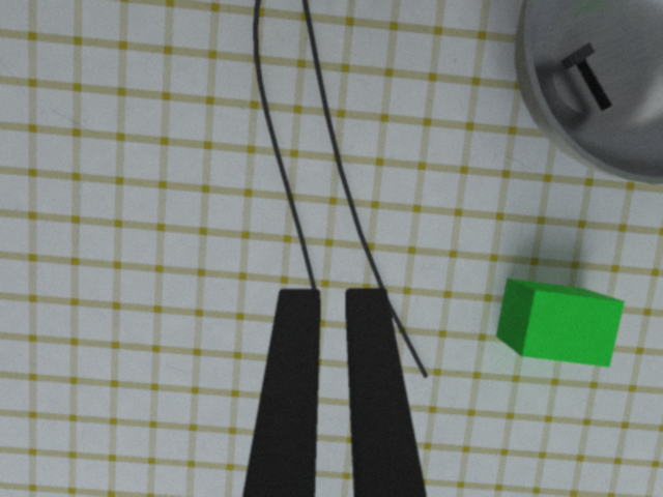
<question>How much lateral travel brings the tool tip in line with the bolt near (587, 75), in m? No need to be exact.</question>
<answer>right by 0.14</answer>
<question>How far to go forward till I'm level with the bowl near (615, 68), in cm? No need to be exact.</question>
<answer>14</answer>
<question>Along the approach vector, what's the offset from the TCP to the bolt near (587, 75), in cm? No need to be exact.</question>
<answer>13</answer>
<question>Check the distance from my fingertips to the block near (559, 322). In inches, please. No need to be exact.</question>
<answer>6</answer>
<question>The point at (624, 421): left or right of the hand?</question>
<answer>right</answer>
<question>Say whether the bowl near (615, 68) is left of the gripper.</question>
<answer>no</answer>
